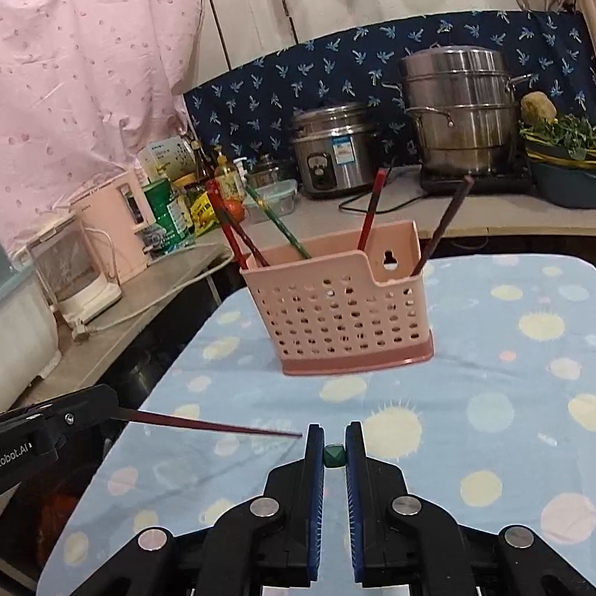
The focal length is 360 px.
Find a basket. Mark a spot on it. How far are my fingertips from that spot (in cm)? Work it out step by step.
Where the fingertips would meet: pixel (339, 446), depth ≈ 12.9 cm
Basket: pixel (341, 311), depth ≈ 37.7 cm
Ahead = object depth − fingertip depth = 37.7 − 12.9 = 24.8 cm
Right of the fingertips ≈ 0.4 cm
Down from the fingertips ≈ -7.3 cm
Total distance = √(ahead² + right² + down²) = √(24.8² + 0.4² + (-7.3)²) = 25.9 cm
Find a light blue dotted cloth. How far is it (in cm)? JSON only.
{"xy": [543, 414], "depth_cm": 29.8}
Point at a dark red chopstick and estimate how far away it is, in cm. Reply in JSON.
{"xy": [364, 238], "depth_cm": 32.7}
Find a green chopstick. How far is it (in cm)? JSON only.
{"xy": [293, 240], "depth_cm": 39.5}
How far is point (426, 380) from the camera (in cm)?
37.8
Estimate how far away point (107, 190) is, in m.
0.655
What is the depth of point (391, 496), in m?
0.084
